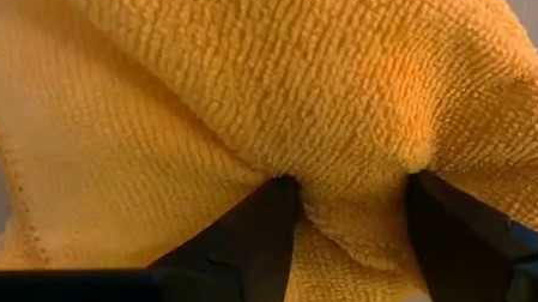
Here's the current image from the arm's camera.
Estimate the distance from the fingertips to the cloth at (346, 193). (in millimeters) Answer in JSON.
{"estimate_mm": 10}

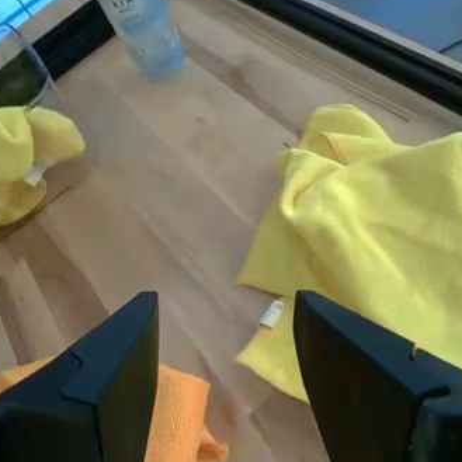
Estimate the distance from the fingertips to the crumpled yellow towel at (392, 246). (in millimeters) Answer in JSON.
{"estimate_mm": 224}

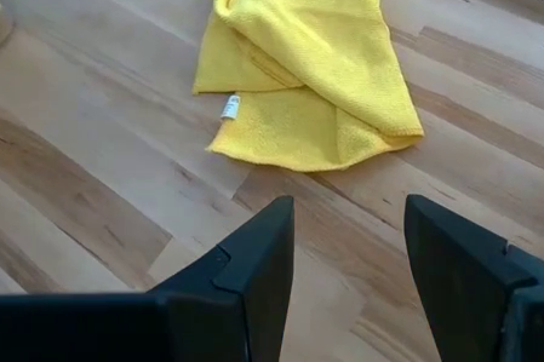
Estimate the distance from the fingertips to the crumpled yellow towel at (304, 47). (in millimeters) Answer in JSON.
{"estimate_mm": 204}

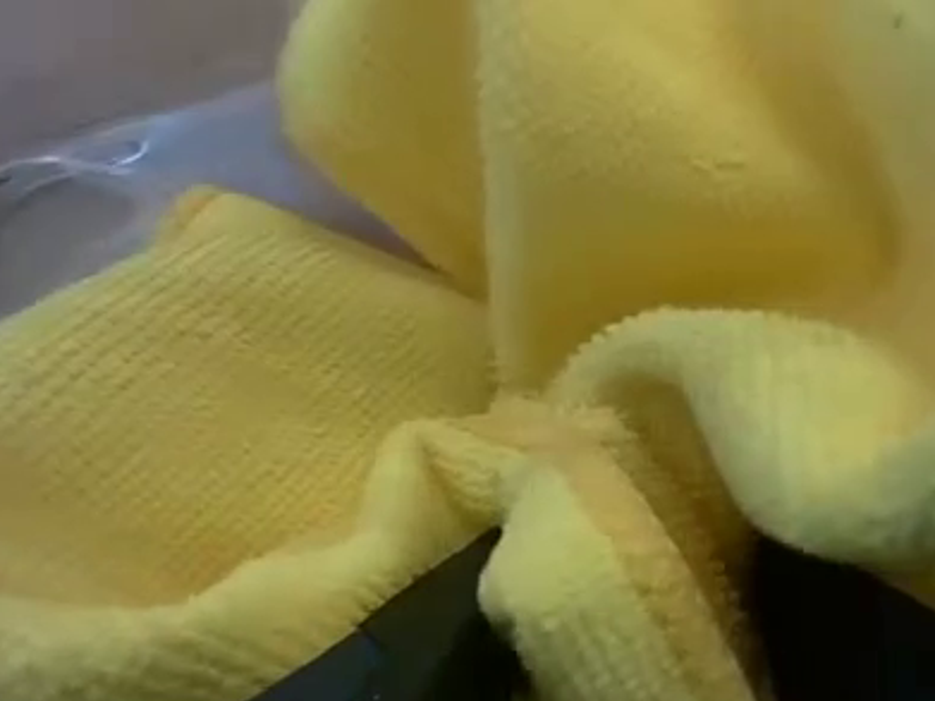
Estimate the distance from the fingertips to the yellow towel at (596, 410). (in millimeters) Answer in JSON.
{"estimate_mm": 27}

